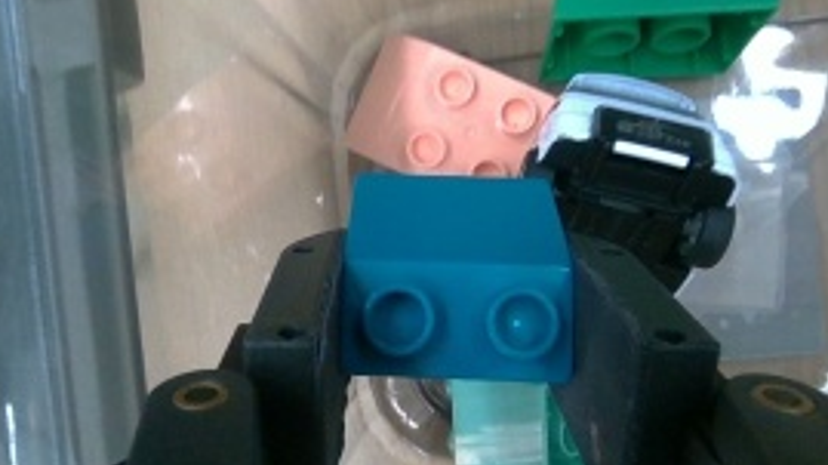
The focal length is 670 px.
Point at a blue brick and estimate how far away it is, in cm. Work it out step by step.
Location: (457, 300)
Edge pixels: (347, 273), (571, 282)
Apparent size = √((571 - 347)² + (282 - 273)²) = 224 px
True size ≈ 3.2 cm
Depth = focal length · true size / apparent size = 670 · 3.2 / 224 = 9.6 cm
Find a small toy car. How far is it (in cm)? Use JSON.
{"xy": [632, 173], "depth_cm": 13.2}
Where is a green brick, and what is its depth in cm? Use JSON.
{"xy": [663, 4], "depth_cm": 14.6}
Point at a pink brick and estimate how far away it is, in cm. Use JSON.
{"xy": [441, 106], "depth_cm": 16.2}
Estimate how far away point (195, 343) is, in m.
0.197
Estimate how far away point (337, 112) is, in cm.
18.9
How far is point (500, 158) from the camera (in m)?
0.160
